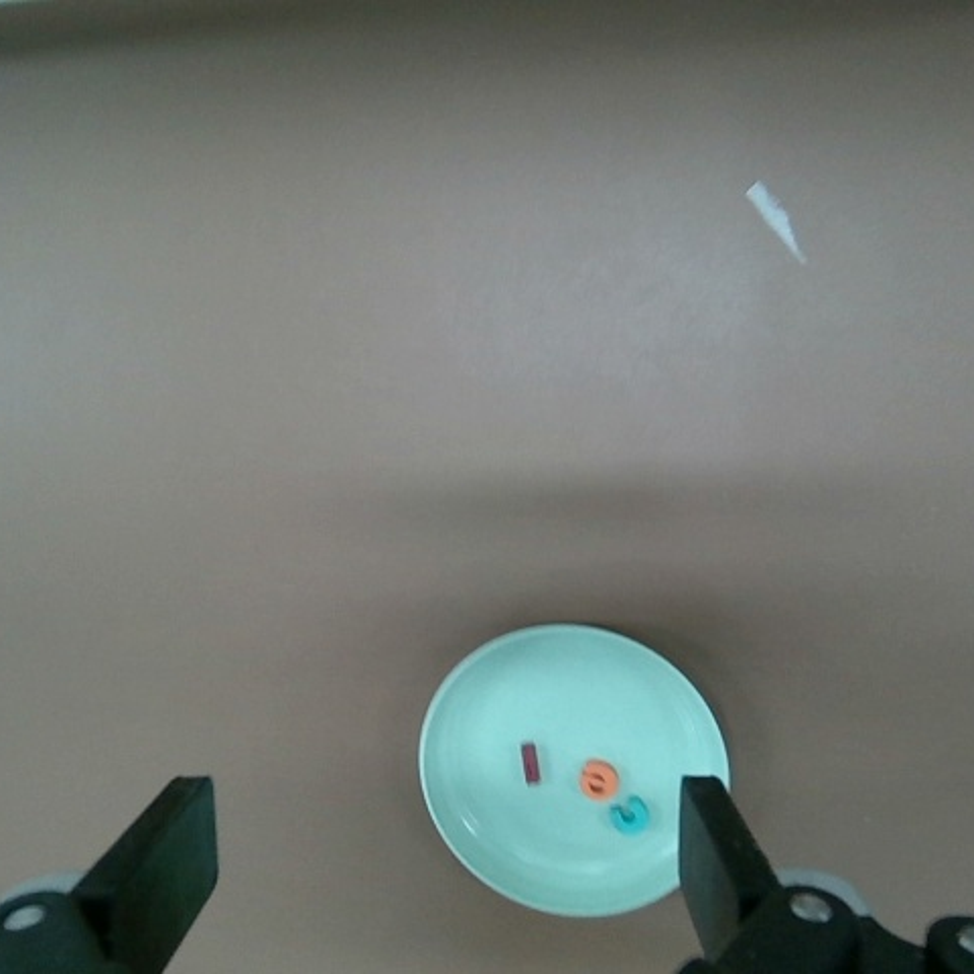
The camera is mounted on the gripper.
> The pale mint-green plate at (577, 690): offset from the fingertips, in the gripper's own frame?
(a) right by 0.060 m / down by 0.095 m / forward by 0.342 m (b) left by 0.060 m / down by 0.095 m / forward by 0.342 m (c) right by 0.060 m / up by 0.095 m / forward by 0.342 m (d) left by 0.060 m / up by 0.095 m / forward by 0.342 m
a
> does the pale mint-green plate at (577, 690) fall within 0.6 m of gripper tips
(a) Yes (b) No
a
